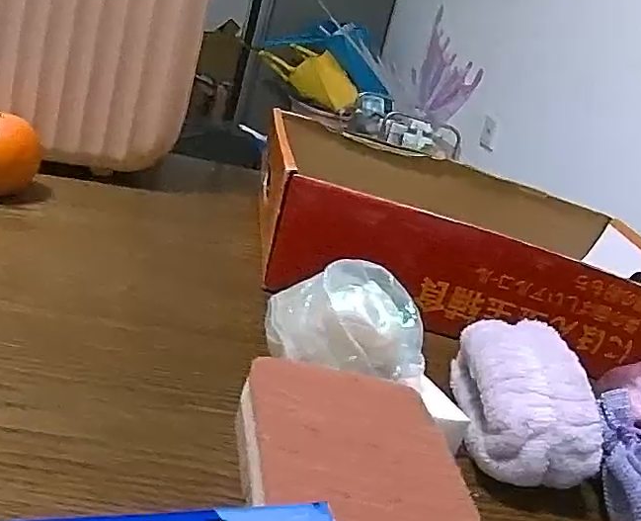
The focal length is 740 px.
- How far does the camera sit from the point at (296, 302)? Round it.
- Roughly 0.30 m
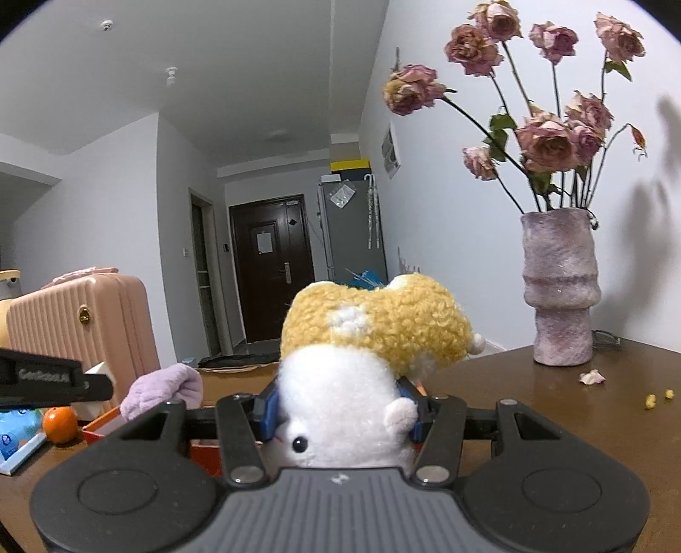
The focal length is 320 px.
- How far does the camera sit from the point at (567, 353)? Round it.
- Roughly 0.39 m
